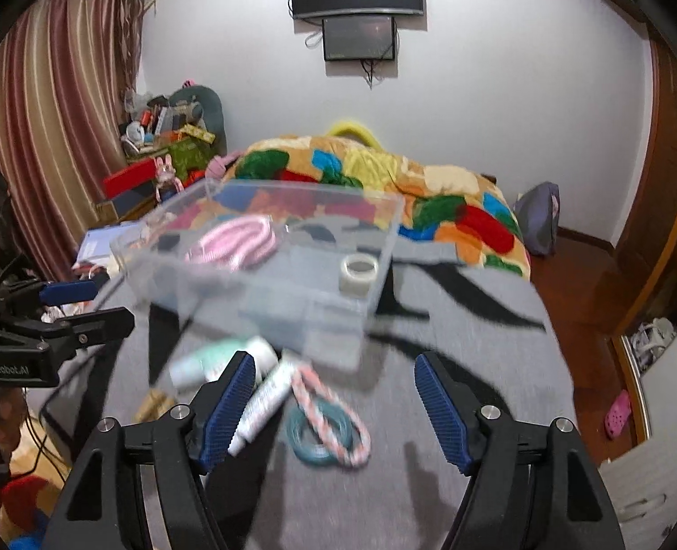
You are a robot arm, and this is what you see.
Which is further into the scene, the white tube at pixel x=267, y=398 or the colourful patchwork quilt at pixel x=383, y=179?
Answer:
colourful patchwork quilt
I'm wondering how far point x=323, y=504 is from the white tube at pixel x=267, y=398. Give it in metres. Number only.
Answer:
0.078
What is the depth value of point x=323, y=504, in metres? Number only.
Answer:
0.118
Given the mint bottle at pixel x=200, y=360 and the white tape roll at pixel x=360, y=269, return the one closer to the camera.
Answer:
mint bottle
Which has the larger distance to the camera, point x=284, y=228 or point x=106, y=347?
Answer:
point x=284, y=228
